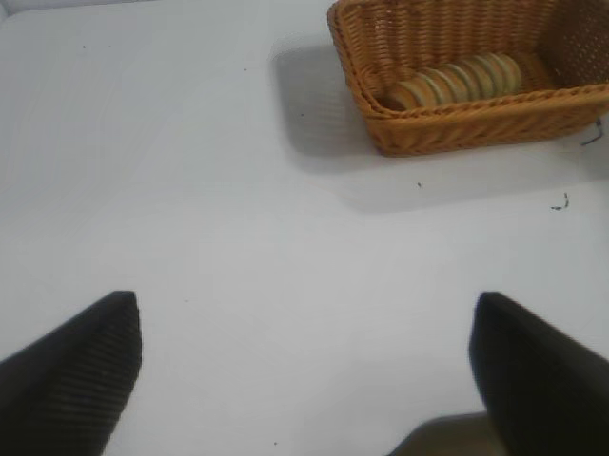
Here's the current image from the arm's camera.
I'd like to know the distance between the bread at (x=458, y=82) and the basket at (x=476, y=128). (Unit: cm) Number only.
5.7
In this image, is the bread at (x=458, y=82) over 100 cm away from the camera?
no
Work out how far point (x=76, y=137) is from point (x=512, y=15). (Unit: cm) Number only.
44.4
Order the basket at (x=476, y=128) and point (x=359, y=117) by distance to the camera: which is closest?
basket at (x=476, y=128)
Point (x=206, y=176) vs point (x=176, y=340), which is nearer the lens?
point (x=176, y=340)
